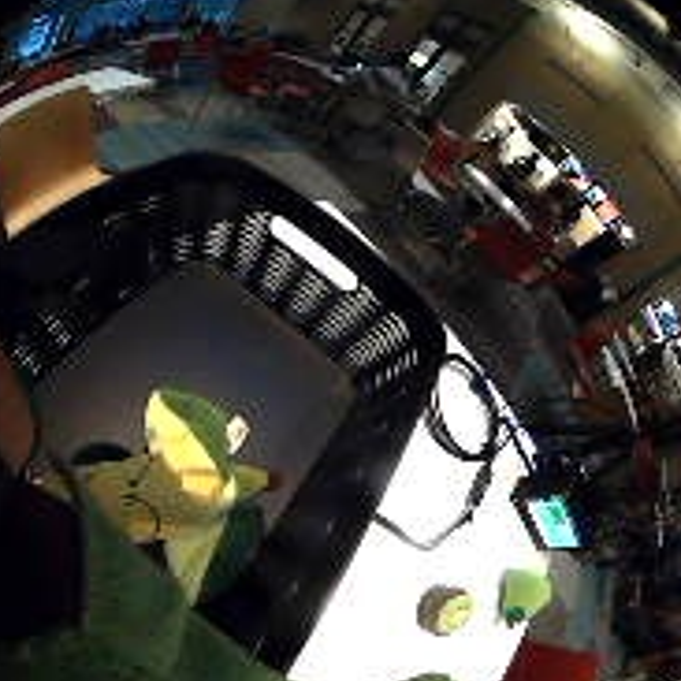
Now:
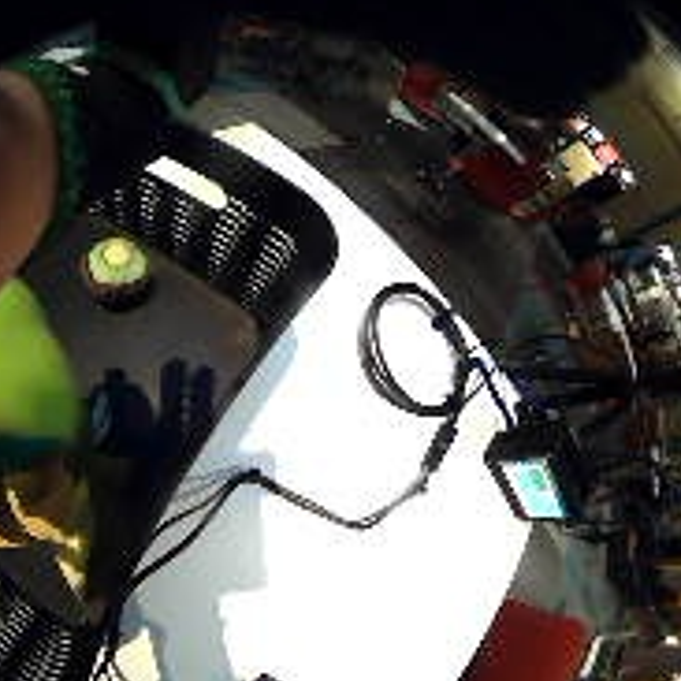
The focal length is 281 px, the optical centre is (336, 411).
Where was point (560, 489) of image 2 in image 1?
[574, 521]
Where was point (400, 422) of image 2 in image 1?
[450, 465]
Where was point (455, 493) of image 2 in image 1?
[491, 525]
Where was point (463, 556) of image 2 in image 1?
[498, 580]
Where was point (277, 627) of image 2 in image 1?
[357, 636]
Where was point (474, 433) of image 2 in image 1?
[504, 476]
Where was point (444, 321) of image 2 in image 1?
[480, 385]
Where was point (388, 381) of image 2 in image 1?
[444, 431]
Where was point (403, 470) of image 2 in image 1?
[455, 502]
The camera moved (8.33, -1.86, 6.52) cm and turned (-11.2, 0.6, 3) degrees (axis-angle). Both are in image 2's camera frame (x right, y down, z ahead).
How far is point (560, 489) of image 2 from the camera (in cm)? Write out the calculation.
Same point in image 1: (574, 521)
Lens distortion: too large to triangulate
Depth ≈ 27.7 cm
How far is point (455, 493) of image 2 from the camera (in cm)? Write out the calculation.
Same point in image 1: (491, 525)
Lens distortion: too large to triangulate
Depth ≈ 32.7 cm
